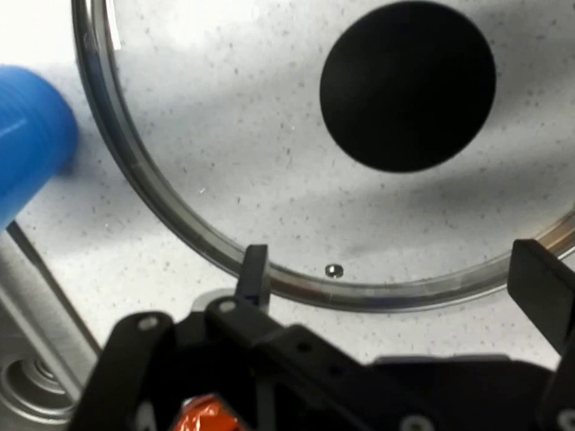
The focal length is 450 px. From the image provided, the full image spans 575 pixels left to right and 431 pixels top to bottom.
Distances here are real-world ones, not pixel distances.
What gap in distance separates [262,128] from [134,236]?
0.103m

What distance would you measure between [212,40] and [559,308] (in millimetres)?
177

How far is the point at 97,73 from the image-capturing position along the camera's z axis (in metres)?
0.215

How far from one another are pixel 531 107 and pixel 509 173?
3.5 centimetres

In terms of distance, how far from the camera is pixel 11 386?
55.7 centimetres

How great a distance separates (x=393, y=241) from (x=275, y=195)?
0.072 m

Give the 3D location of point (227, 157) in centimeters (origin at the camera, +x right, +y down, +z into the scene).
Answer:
(-3.1, -3.1, 23.6)

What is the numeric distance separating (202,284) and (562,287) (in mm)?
204

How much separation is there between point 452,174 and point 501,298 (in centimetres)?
9.1

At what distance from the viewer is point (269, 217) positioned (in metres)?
0.251

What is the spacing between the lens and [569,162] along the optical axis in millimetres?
221

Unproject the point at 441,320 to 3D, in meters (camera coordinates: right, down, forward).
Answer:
(0.096, 0.065, 0.277)

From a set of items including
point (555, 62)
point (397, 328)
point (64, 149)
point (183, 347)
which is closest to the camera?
point (183, 347)

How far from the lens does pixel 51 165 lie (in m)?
0.219

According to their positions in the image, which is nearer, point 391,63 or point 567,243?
point 391,63

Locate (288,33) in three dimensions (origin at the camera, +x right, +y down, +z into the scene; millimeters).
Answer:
(1, -83, 204)

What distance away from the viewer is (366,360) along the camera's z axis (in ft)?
0.979

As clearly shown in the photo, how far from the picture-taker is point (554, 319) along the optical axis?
12.9cm

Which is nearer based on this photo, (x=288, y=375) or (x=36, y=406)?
(x=288, y=375)

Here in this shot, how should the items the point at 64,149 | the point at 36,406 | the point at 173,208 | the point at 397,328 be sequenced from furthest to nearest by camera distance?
the point at 36,406 > the point at 397,328 > the point at 173,208 > the point at 64,149

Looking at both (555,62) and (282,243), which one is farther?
(282,243)

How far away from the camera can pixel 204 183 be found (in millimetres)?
245

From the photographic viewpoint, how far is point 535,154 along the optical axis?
0.724ft
